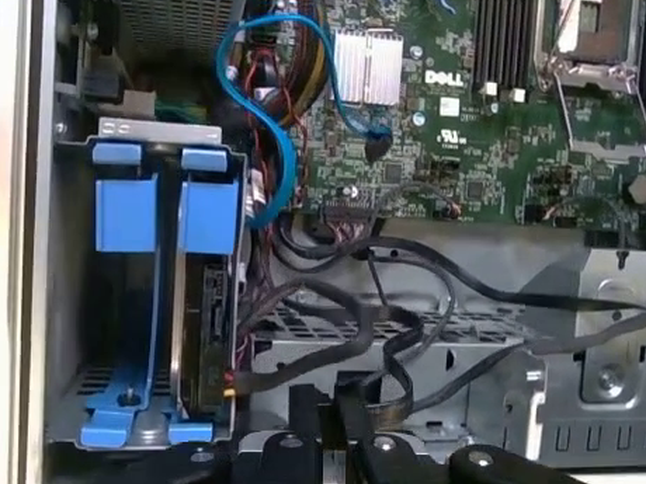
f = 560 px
The motherboard @ (x=489, y=118) is at a depth of 0.380 m.
The camera sees the spot at (x=285, y=166) at a depth of 0.246 m.
The camera sees the spot at (x=603, y=345) at a depth of 0.319 m.
The estimated depth of the spot at (x=83, y=115) from the camera is 0.205 m.
From the motherboard @ (x=489, y=118) to the spot at (x=539, y=119) it is 0.038 m.
From the viewpoint of this photo, the spot at (x=482, y=463) is 0.099 m away.
Taking depth into account, the spot at (x=482, y=463) and the spot at (x=603, y=345) are 0.254 m apart.
In this image, the depth of the spot at (x=306, y=191) is roughly 0.351 m.
